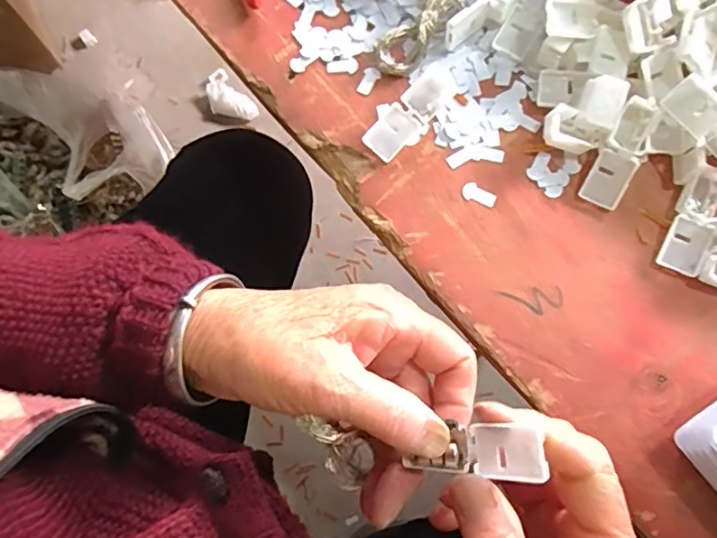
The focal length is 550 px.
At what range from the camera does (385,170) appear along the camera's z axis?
29.6 centimetres

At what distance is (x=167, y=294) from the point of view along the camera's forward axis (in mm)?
210

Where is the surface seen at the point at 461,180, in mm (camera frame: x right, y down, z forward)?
(55, -48, 296)

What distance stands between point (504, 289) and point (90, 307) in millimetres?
193

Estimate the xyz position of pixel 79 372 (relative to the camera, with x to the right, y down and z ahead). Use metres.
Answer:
(-0.108, 0.040, 0.209)

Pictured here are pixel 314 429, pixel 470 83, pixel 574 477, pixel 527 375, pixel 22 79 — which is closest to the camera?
pixel 574 477

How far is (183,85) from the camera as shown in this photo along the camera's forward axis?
0.915 meters

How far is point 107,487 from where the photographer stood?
219 millimetres

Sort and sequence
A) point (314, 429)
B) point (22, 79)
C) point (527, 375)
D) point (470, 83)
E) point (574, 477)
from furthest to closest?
point (22, 79) > point (470, 83) > point (527, 375) > point (314, 429) > point (574, 477)

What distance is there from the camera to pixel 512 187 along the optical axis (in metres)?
0.295

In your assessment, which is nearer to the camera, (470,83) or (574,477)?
(574,477)

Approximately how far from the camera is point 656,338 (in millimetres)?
277

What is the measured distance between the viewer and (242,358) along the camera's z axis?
199 millimetres

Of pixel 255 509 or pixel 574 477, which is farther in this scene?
pixel 255 509

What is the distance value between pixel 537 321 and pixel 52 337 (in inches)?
8.64

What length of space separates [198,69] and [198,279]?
798mm

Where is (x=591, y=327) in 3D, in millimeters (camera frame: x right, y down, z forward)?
(116, 29, 279)

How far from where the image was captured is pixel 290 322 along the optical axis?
0.678 ft

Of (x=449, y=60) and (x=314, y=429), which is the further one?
(x=449, y=60)

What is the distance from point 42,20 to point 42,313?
936 mm

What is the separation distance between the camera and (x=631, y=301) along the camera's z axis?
28.1 cm

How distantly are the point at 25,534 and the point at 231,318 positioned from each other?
0.101 meters

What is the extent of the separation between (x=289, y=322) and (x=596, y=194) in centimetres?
18.3
